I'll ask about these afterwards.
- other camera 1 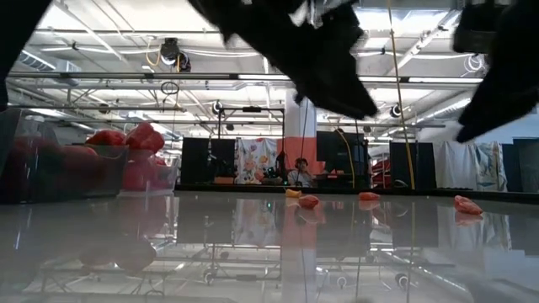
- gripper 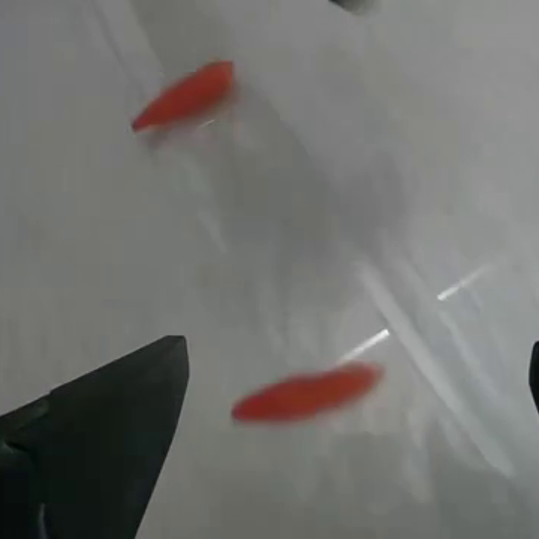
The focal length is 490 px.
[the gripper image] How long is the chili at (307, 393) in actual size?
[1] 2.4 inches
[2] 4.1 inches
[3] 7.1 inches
[1] 2.4 inches
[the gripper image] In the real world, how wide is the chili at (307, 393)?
0.7 inches
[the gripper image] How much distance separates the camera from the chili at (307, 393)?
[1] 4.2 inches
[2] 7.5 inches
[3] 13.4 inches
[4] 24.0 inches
[2] 7.5 inches
